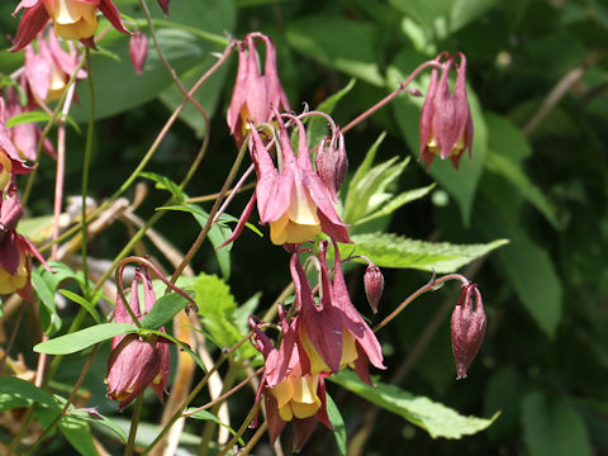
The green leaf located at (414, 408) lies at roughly 417 mm from the camera.
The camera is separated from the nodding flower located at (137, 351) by 322 mm.
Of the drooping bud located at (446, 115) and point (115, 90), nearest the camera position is the drooping bud located at (446, 115).
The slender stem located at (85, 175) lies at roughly 374 mm from the camera.
